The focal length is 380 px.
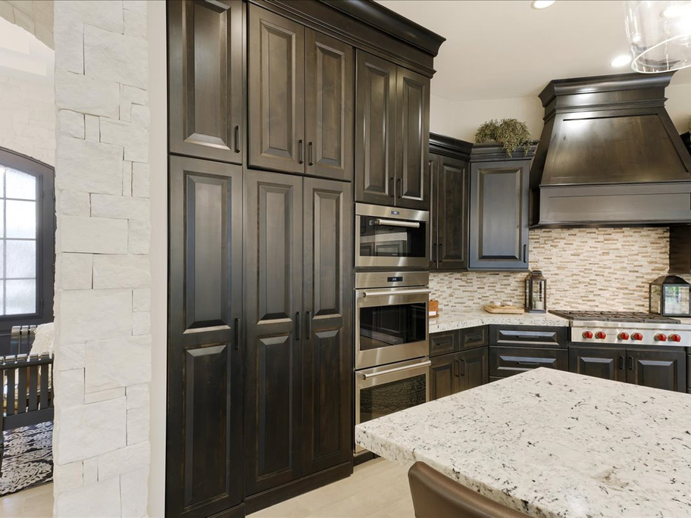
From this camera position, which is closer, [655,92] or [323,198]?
[323,198]

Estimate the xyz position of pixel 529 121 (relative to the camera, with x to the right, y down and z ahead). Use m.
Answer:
(1.91, -1.43, 4.00)

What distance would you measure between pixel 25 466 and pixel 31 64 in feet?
13.8

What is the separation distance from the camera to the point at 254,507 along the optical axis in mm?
2006

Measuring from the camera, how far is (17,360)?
231 centimetres

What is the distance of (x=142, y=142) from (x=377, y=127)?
4.88ft

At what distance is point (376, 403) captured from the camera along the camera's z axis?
2.54 m

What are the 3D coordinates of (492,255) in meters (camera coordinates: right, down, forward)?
(1.42, -0.03, 3.69)

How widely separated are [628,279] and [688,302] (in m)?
0.47

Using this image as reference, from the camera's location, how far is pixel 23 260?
4.44m

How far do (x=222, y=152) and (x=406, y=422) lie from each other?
1479mm

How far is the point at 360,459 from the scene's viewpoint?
2552 mm

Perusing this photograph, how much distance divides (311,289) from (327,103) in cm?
112

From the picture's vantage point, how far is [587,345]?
128 inches

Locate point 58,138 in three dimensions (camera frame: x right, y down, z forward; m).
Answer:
(-1.08, -0.45, 1.40)

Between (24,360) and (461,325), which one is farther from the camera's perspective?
(461,325)

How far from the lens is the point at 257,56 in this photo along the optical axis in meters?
1.96

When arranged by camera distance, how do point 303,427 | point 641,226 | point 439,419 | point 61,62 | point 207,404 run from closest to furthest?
point 439,419 < point 61,62 < point 207,404 < point 303,427 < point 641,226

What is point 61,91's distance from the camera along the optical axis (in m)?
1.39

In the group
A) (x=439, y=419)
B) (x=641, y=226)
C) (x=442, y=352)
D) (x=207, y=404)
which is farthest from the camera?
(x=641, y=226)

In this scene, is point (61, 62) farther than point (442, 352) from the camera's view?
No

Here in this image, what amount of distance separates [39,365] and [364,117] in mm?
2612

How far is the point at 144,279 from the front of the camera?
1.57m
